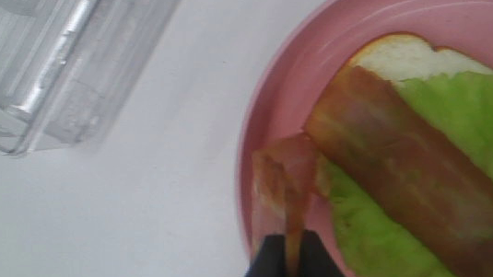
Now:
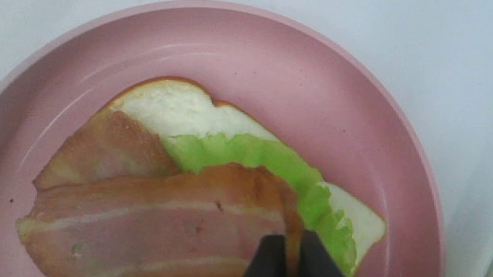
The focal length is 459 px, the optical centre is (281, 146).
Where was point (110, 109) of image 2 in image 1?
[348, 65]
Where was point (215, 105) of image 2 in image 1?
[434, 50]
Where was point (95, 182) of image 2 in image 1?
[345, 123]
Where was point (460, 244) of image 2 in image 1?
out of view
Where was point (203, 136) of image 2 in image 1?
[426, 78]
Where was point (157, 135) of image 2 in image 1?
[389, 81]
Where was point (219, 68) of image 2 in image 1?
[434, 18]
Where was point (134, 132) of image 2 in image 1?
[370, 81]
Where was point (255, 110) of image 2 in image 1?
[471, 51]
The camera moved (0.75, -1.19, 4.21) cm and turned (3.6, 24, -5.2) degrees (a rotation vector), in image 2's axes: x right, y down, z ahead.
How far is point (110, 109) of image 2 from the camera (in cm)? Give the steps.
Match in image 1: (348, 65)
Lens distortion: small
Without the rotation = (348, 65) rotated by (-3.6, -24, 5.2) degrees = (159, 91)
Shift in x = 159 - 110 = 49 px
Pixels from centre = 159 - 281 = -122 px
Depth = (focal length * move right - pixels from centre * move ahead) / shift = (459 * 0.75 - (-122) * 4.21) / 49 = (344.25 - (-513.62)) / 49 = 857.87 / 49 = 17.5 cm
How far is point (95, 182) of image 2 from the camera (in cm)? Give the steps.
Match in image 1: (345, 123)
Lens distortion: small
Without the rotation = (345, 123) rotated by (-3.6, -24, 5.2) degrees = (150, 149)
Shift in x = 150 - 95 = 55 px
Pixels from centre = 150 - 281 = -131 px
Depth = (focal length * move right - pixels from centre * move ahead) / shift = (459 * 0.75 - (-131) * 4.21) / 55 = (344.25 - (-551.51)) / 55 = 895.76 / 55 = 16.3 cm
